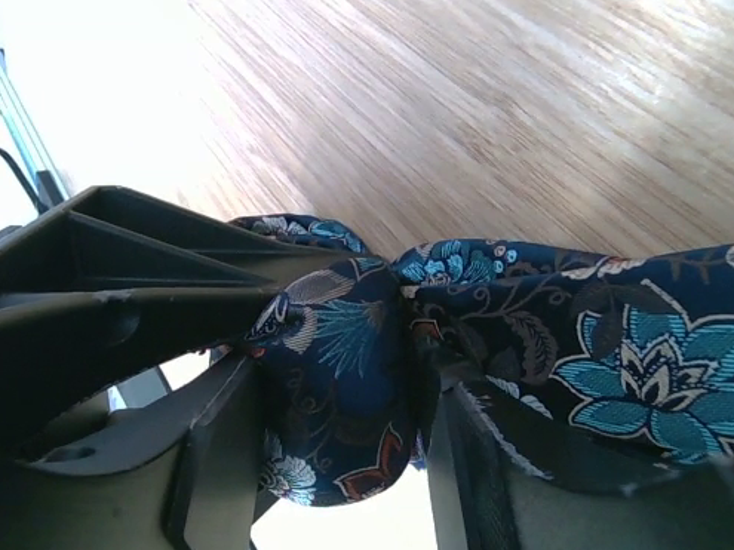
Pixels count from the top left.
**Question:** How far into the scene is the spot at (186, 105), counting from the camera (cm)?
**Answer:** 24.6 centimetres

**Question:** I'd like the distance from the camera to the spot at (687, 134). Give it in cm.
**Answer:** 9.4 centimetres

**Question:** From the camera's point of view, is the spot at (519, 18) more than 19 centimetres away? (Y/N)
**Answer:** N

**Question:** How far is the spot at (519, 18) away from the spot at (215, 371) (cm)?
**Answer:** 9.0 centimetres

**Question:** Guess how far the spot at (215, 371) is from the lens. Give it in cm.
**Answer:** 11.1 centimetres

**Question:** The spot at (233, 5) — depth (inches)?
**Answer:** 7.7 inches

